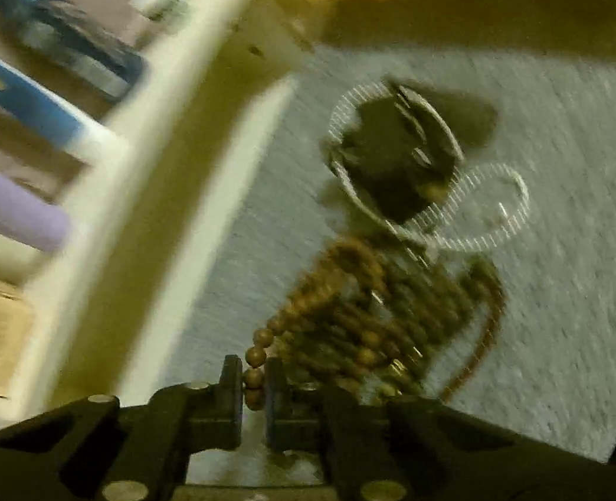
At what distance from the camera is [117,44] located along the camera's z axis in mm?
252

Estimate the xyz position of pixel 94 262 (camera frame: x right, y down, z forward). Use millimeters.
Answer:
(-119, 6, 226)

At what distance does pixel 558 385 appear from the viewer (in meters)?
0.160

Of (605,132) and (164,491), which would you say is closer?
(164,491)

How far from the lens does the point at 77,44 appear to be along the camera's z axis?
230 millimetres

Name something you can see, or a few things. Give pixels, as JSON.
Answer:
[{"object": "white pearl necklace", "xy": [485, 216]}]

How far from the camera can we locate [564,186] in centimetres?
19.1

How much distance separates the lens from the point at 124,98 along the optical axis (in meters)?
0.269

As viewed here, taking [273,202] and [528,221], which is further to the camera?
[273,202]

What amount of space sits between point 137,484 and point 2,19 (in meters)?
0.285

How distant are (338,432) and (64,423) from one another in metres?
0.055

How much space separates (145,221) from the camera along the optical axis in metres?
0.349

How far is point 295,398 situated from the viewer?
0.106 meters

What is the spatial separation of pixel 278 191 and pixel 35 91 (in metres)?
0.169

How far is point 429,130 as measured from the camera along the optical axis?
22.5cm

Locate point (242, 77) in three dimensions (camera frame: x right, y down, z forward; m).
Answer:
(-0.059, -0.163, 0.390)

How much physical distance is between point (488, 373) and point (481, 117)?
141 millimetres

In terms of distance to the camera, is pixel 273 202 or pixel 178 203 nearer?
pixel 273 202
